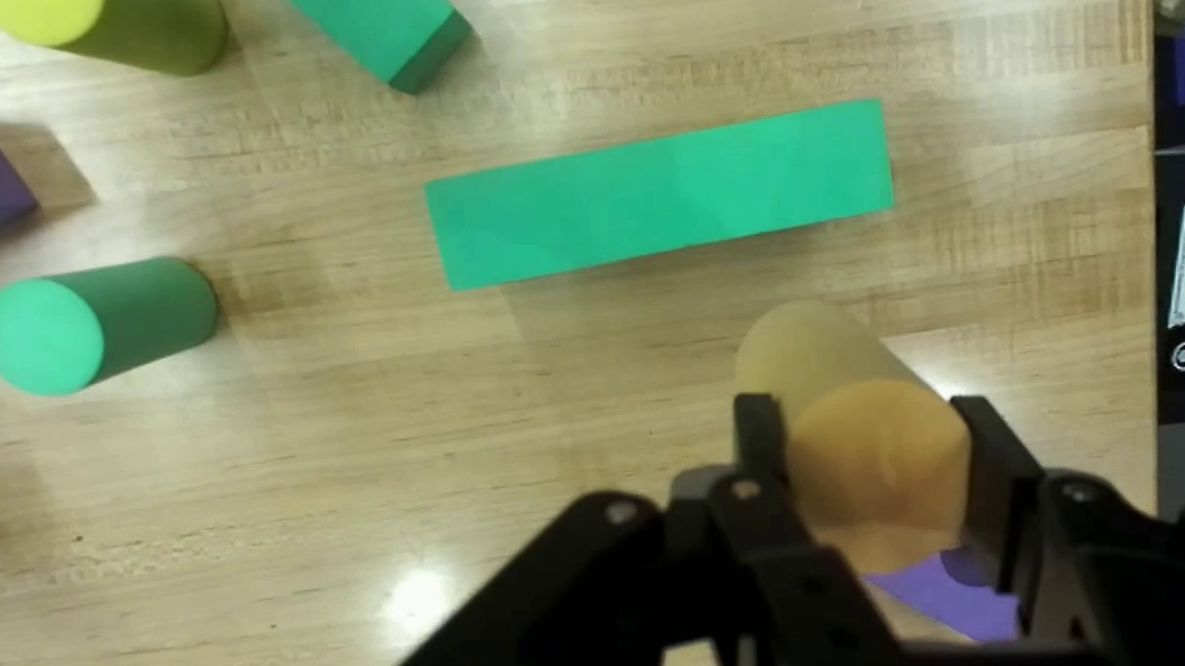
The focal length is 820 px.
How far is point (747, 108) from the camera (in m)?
0.341
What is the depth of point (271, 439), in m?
0.351
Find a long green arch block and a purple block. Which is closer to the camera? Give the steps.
Long green arch block: at (662, 195), depth ≈ 26.9 cm
Purple block: at (954, 603), depth ≈ 35.3 cm
Depths: 26.9 < 35.3
Closer: long green arch block
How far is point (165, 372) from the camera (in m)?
0.342
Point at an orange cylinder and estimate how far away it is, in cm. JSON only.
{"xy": [880, 480], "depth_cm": 15.0}
